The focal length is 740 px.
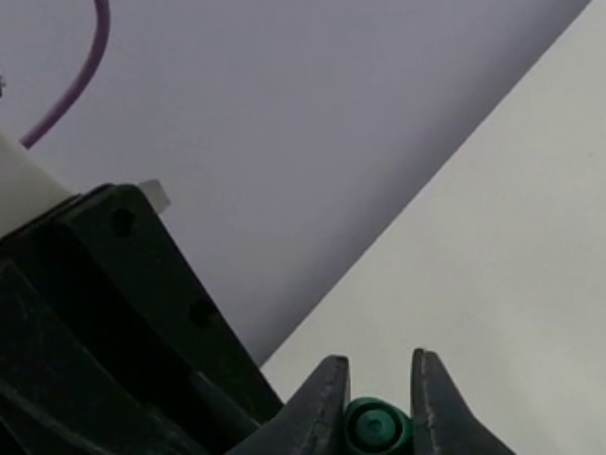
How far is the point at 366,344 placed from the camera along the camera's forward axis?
0.66 meters

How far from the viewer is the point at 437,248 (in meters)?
0.65

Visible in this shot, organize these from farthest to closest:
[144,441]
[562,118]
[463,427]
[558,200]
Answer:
[562,118], [558,200], [144,441], [463,427]

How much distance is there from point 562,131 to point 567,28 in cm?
13.7

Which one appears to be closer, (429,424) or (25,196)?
(429,424)

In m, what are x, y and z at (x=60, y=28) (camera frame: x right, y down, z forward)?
(-0.198, -0.164, 0.655)

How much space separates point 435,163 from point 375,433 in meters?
0.66

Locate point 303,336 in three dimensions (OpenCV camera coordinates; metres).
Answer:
(0.001, 0.113, 0.762)

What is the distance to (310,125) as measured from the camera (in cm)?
72.4

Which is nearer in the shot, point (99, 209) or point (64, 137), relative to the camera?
point (99, 209)

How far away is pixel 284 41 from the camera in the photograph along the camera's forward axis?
684 millimetres

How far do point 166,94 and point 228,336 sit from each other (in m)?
0.53

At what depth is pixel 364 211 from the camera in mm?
776

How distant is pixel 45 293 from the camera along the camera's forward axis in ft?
0.63

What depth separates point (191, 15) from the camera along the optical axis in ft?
2.18

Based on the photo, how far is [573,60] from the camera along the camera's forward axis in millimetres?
637

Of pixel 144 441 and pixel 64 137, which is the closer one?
pixel 144 441

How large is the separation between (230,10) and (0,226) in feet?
1.65

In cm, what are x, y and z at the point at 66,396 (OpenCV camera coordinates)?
(-5.4, 3.9, 17.7)

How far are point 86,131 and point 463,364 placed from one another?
39.5 centimetres

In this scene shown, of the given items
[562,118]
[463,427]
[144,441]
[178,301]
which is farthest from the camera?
[562,118]

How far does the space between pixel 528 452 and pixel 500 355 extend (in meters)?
0.09

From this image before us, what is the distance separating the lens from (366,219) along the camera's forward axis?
780 mm
